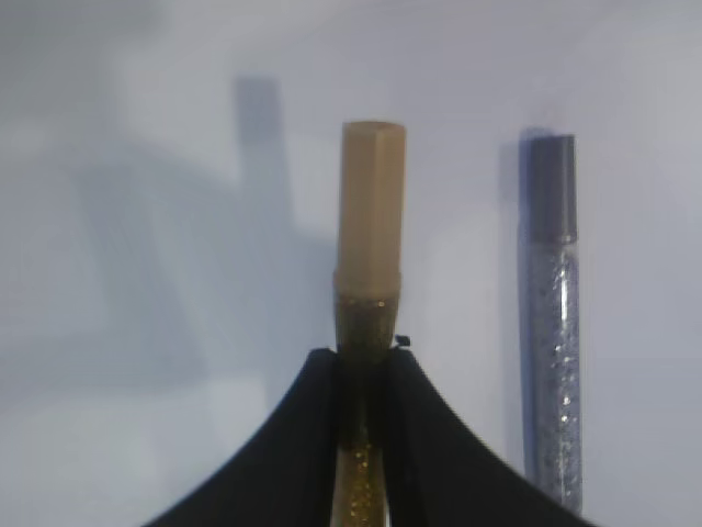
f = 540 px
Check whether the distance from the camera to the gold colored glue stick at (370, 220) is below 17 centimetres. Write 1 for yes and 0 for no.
1
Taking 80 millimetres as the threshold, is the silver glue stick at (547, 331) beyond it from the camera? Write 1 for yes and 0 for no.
1
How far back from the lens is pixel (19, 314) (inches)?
6.3 inches
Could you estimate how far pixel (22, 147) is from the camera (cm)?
15.4 centimetres
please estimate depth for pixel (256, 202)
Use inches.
6.5 inches
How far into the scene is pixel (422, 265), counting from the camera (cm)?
17.4 centimetres
